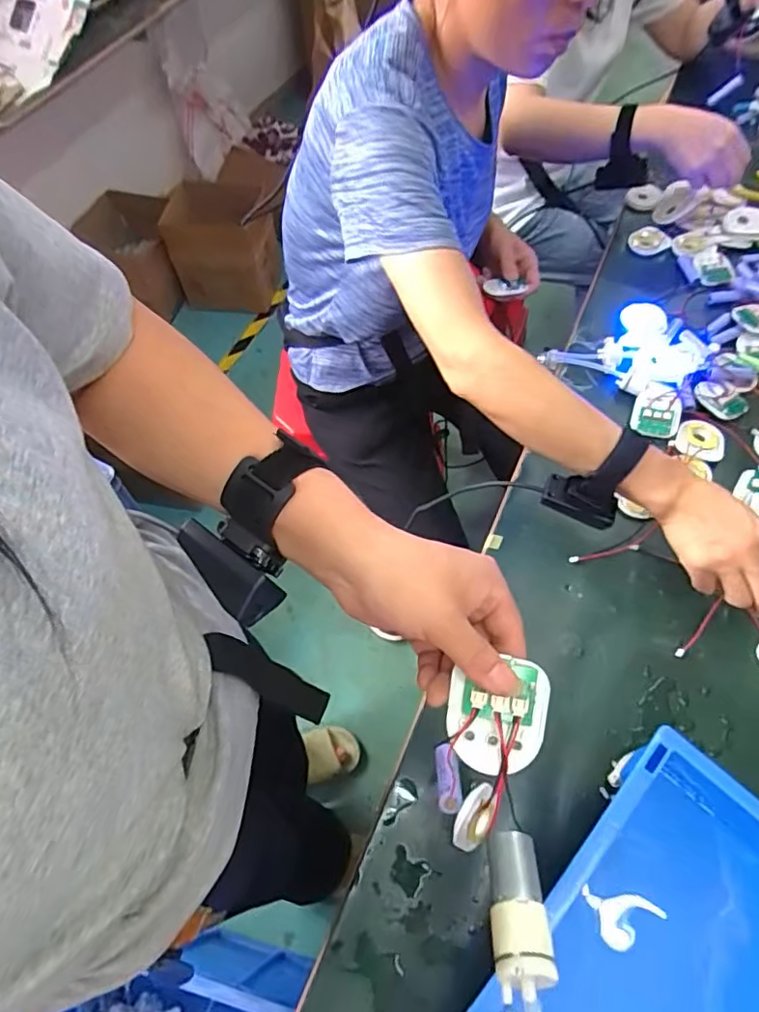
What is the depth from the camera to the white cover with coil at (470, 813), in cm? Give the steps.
Edge pixels: (482, 783), (469, 852)
Actual span parallel to the image plane ≈ 5.4 cm
Span in the image = √((482 - 469)² + (852 - 783)²) = 70 px
Focal length ≈ 570 px
Distance from the camera = focal length × actual span / span in the image = 570 × 5.4 / 70 = 44.0 cm
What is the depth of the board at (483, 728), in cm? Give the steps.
Edge pixels: (508, 656), (508, 774)
Actual span parallel to the image plane ≈ 6.0 cm
Span in the image = 774 - 656 = 118 px
Distance from the camera = focal length × actual span / span in the image = 570 × 6.0 / 118 = 29.0 cm
